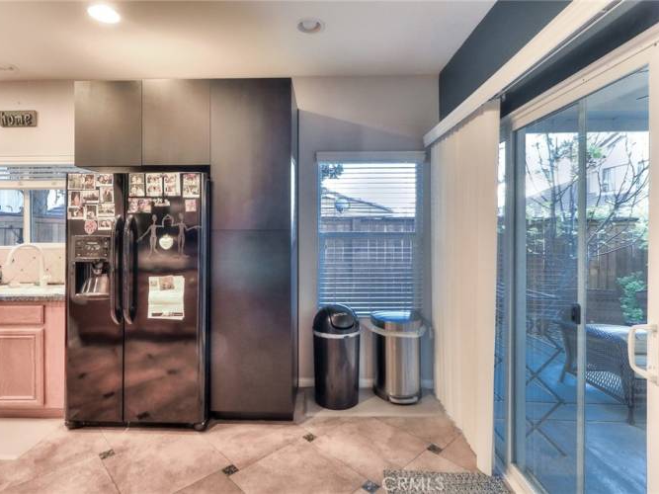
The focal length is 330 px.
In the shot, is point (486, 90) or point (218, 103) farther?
point (218, 103)

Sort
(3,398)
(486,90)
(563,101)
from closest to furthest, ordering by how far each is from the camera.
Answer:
(563,101), (486,90), (3,398)

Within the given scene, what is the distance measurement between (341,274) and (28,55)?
10.4 feet

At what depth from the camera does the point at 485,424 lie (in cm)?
205

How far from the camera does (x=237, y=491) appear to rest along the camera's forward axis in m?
1.79

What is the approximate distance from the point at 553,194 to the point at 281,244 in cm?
168

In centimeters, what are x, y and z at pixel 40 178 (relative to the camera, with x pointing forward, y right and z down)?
(297, -278, -66)

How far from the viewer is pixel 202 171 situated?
8.09ft

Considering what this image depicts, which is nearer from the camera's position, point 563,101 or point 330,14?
point 563,101

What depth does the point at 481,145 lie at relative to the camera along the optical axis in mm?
2103

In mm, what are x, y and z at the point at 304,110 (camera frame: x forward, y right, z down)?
(3077, -241, -1271)

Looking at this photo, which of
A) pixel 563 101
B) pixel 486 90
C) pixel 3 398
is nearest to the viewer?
pixel 563 101

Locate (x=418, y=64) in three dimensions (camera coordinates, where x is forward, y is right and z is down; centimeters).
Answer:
(290, 74, -155)

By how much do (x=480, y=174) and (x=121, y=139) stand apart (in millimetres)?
2543

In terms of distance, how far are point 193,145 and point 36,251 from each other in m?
2.03

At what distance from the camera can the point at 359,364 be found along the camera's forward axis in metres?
2.99

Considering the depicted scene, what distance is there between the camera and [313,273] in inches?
121

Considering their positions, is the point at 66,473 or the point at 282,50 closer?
the point at 66,473

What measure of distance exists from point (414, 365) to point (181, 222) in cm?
216

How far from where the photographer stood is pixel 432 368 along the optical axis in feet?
10.2

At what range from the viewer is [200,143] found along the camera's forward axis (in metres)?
2.42

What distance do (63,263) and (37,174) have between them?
888 mm

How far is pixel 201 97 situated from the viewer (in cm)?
241
